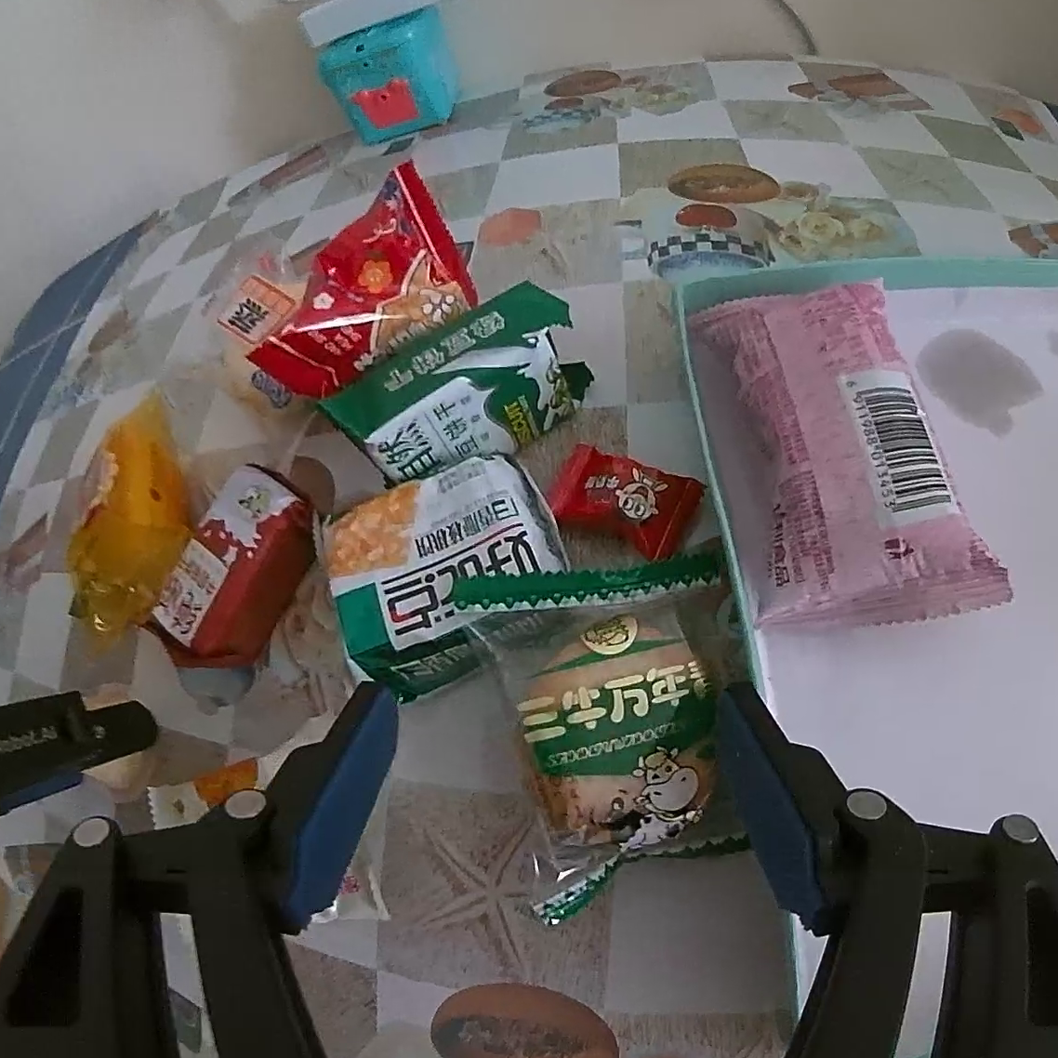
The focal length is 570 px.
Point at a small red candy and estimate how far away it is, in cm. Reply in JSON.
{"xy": [625, 497], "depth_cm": 15.4}
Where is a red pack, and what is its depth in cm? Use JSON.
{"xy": [374, 293], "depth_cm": 15.7}
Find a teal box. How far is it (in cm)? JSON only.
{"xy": [392, 79], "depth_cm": 27.7}
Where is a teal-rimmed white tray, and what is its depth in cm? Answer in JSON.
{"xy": [1006, 758], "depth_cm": 11.2}
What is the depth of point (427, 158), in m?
0.297
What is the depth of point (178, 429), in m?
0.241
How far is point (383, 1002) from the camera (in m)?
0.122
